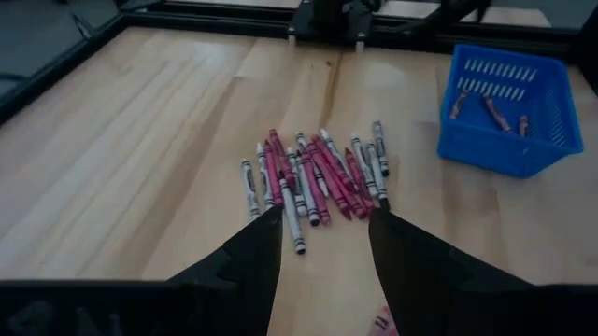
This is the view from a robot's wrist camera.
Prompt: If the grey crayon at <377, 126> tows the silvery-grey crayon at <246, 166> behind it, which way is the pair heading in the image, left or right?
Response: Right.

Prompt: If the picture were gradually cropped from its left side, which of the grey crayon at <377, 126> or the silvery-grey crayon at <246, 166> would survive longer?
Response: The grey crayon.

